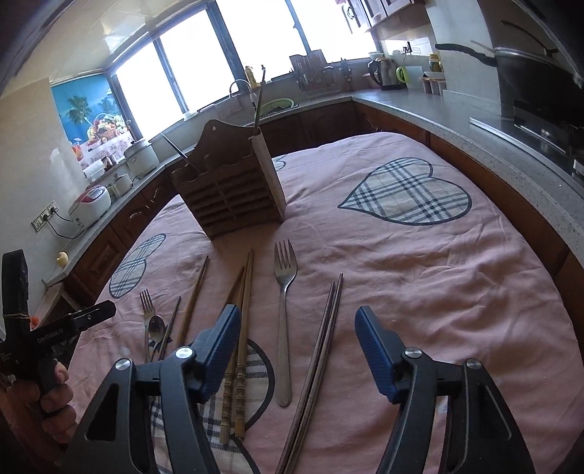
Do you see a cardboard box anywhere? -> No.
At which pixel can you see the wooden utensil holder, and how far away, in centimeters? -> (234, 197), 32.1 cm
